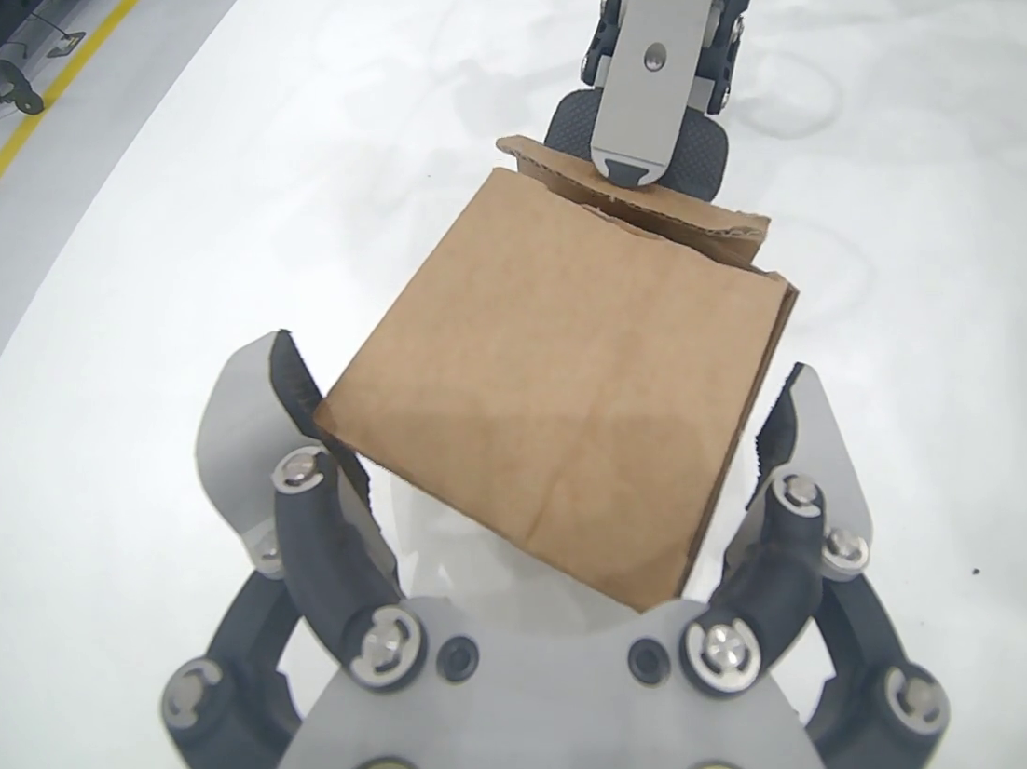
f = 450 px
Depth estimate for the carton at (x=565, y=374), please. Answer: The carton at (x=565, y=374) sits about 9.7 centimeters away.
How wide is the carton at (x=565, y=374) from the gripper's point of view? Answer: About 8.3 centimeters.
